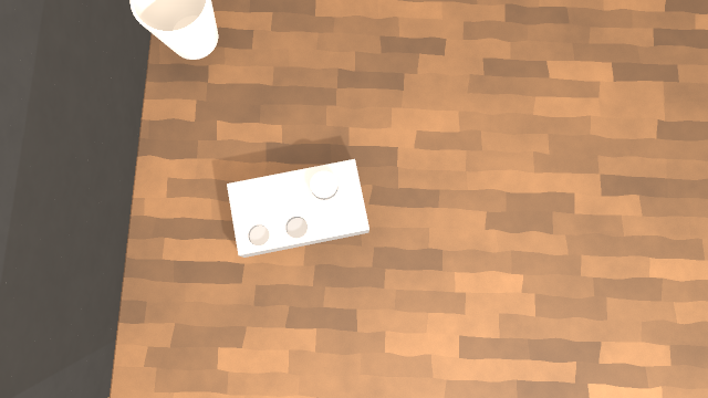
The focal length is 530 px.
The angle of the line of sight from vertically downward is 10°.
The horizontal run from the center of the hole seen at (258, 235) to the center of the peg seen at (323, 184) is 80 mm.
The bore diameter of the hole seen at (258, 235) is 20 mm.
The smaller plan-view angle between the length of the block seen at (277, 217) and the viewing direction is 76°.
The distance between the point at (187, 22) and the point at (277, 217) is 245 mm.
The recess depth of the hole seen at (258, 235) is 7 mm.
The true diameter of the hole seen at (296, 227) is 21 mm.
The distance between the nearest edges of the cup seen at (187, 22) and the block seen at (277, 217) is 146 mm.
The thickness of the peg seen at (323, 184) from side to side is 27 mm.
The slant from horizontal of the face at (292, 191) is 0°.
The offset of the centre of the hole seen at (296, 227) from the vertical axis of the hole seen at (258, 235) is 37 mm.
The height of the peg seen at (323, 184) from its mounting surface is 10 mm.
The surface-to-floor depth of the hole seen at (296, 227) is 9 mm.
